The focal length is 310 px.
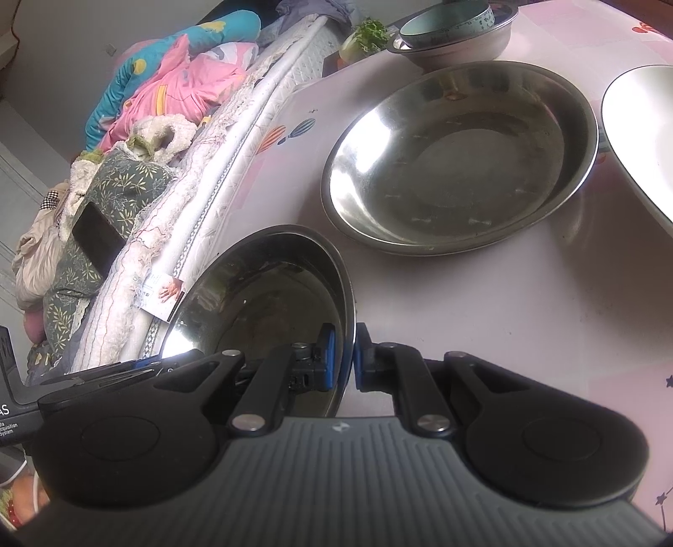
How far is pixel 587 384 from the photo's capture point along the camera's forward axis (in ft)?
0.317

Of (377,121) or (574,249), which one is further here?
(377,121)

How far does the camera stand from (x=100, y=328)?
11.58 inches

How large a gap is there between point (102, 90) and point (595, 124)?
10.068ft

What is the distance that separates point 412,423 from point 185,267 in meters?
0.464

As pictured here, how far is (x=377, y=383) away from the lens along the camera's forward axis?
93 mm

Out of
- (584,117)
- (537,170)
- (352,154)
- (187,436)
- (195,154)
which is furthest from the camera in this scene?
(195,154)

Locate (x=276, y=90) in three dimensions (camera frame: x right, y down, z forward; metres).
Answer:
(-0.173, -0.446, 0.751)

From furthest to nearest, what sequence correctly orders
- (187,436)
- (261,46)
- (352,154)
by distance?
(261,46)
(352,154)
(187,436)

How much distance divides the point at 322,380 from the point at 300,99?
1.726ft

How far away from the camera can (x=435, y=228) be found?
0.192m

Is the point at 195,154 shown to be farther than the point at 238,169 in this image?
No

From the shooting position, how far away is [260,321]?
204 millimetres

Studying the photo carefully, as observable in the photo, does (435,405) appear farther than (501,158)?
No

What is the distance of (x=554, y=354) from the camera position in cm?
11.4

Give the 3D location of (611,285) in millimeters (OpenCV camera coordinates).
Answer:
(131, 14, 110)

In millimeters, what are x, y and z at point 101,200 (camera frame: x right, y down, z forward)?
(-452, -105, 462)

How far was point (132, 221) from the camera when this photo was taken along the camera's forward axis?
0.465m

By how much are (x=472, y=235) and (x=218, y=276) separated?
0.571ft

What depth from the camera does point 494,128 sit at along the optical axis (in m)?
0.207

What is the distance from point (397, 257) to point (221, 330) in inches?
5.40

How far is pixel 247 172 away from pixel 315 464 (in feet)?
1.419

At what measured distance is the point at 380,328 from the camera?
176mm
